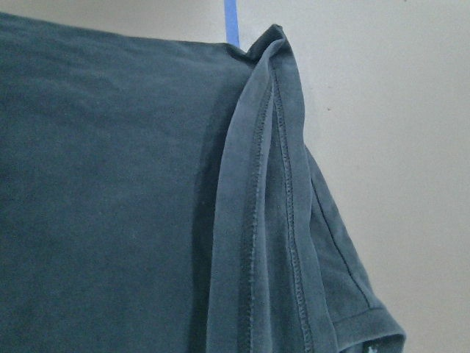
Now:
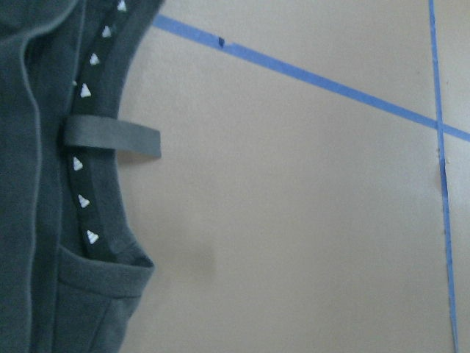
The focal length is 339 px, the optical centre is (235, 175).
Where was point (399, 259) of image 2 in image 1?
out of view
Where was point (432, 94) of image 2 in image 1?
out of view
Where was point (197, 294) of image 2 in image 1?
out of view
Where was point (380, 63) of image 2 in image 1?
out of view
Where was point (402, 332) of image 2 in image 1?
out of view
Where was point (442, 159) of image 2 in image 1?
out of view
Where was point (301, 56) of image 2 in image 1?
out of view
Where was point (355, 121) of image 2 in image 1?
out of view
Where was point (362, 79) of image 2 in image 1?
out of view
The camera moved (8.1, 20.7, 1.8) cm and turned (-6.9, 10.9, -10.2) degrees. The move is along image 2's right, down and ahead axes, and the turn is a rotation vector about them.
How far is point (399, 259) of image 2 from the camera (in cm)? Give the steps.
Same point in image 1: out of view, so can't triangulate
Depth ≈ 29.9 cm
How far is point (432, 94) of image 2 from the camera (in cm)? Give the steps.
Same point in image 1: out of view, so can't triangulate
Depth ≈ 36.9 cm
